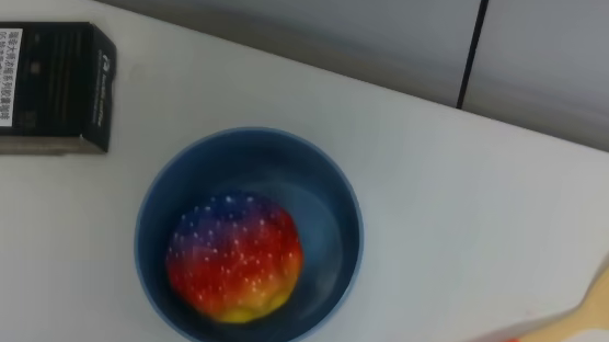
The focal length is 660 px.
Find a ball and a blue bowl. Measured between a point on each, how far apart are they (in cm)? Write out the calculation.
Ball: at (234, 259), depth ≈ 33.8 cm
Blue bowl: at (271, 162), depth ≈ 36.4 cm
Difference in the image plane ≈ 5.5 cm
Depth difference = 36.4 − 33.8 = 2.6 cm
Total distance = √(difference in the image plane² + depth difference²) = √(5.5² + 2.6²) = 6.1 cm
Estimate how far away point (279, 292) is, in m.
0.343
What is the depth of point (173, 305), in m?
0.341
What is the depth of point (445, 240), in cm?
37.5
